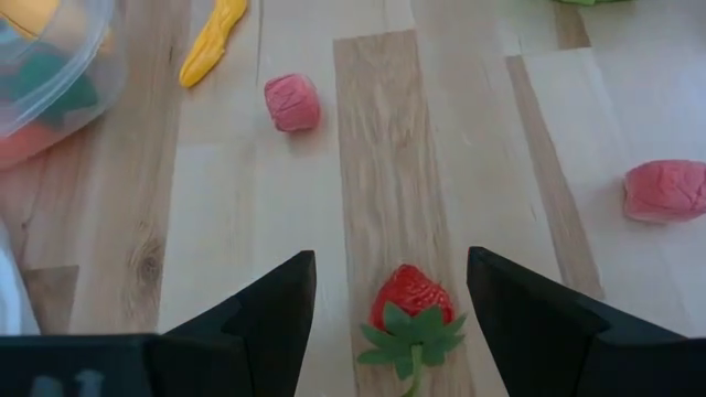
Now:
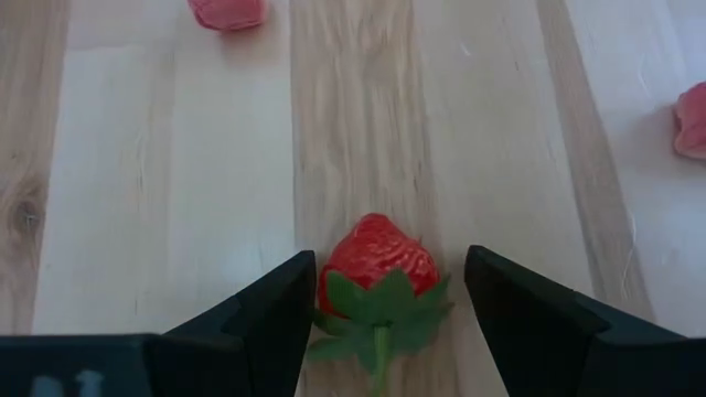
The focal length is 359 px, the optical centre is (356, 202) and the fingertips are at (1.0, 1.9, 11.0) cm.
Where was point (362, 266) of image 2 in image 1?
[401, 301]
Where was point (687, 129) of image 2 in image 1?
[631, 198]
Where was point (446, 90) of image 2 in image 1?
[454, 170]
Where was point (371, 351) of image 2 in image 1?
[408, 362]
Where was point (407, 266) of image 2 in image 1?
[432, 301]
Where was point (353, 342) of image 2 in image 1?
[393, 354]
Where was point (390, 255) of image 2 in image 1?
[420, 294]
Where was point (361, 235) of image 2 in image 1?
[399, 280]
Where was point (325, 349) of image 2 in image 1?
[371, 358]
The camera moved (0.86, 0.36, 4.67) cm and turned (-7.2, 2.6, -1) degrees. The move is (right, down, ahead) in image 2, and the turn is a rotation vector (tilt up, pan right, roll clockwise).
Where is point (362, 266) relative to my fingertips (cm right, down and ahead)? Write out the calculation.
Same point in image 1: (401, 301)
Lens distortion: small, but the shift is too small to rely on once the turn is undone
Depth ≈ 9.3 cm
Right of the camera = (x - centre x) × depth / focal length = (362 - 356) × 9.3 / 359 = 0.2 cm
Down from the camera = (y - centre y) × depth / focal length = (266 - 202) × 9.3 / 359 = 1.7 cm
From the fingertips = (right, down, depth) - fingertips = (0.2, 1.7, 9.3) - (1.0, 1.9, 11.0) = (-0.8, -0.2, -1.7) cm
Between the fingers? yes
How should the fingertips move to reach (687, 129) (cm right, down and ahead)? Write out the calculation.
Same point in image 1: (631, 198)
Lens distortion: small
With the camera's turn undone = (631, 198) rotated by (7.2, -2.6, 1) degrees = (609, 158)
Disparity in x = 609 - 687 = -78 px
Pixels from centre = 609 - 356 = 253 px
Depth = (focal length × move right - pixels from centre × move ahead) / disparity = (359 × 0.86 - 253 × 4.67) / (-78) = (308.74 - 1181.51) / (-78) = -872.77 / (-78) = 11.2 cm
Right of the camera ≈ 10.5 cm
Down from the camera ≈ -2.3 cm
From the fingertips = (right, down, depth) - fingertips = (10.5, -2.3, 11.2) - (1.0, 1.9, 11.0) = (9.5, -4.2, 0.2) cm
Between the fingers? no
